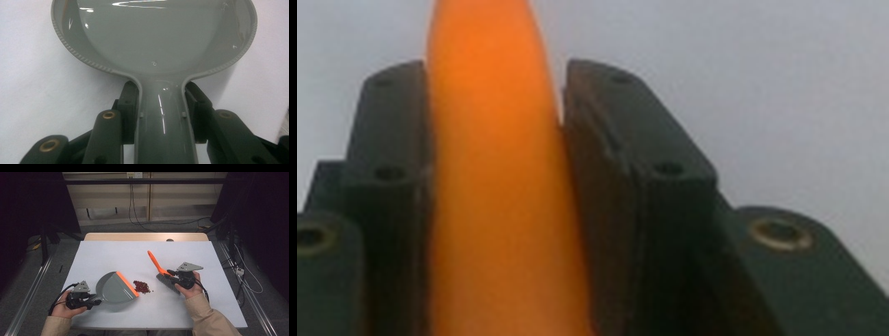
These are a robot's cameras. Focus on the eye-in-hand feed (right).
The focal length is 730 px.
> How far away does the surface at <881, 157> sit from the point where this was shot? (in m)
~0.213 meters
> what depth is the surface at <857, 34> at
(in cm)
~24.3 centimeters
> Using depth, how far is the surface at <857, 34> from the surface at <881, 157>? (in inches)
~1.9 inches
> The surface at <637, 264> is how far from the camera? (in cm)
~8.1 centimeters
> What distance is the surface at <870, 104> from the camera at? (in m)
~0.225 meters
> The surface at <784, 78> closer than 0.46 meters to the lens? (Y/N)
Y
